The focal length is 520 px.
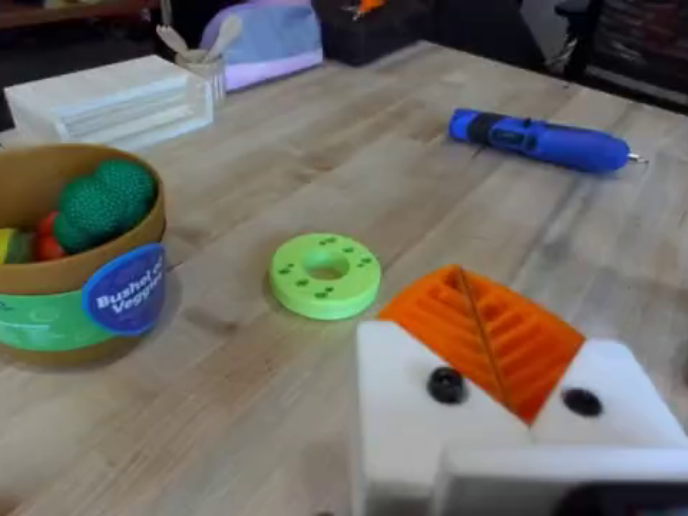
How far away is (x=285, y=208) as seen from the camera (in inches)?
20.46

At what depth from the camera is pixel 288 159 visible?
1.957 ft

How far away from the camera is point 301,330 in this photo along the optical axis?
1.288ft

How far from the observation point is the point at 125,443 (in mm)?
309

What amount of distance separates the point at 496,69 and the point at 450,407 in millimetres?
905

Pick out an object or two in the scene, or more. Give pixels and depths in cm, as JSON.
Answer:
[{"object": "bumpy round teal-green toy", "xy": [105, 201], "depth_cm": 32.3}]

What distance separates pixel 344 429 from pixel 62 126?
41.0 cm

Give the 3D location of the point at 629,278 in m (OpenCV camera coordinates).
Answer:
(0.257, 0.019, 0.478)

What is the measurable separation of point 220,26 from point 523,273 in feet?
1.614

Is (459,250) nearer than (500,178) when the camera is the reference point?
Yes

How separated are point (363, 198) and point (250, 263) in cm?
15.5

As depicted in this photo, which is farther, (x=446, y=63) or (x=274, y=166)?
(x=446, y=63)

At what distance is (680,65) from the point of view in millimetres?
1543

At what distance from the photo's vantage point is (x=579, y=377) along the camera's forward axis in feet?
0.384

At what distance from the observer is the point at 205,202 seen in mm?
515

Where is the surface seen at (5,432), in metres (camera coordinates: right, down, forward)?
(-0.204, 0.105, 0.308)

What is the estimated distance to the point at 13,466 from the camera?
0.957 feet

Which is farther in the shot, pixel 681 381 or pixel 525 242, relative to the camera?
pixel 525 242
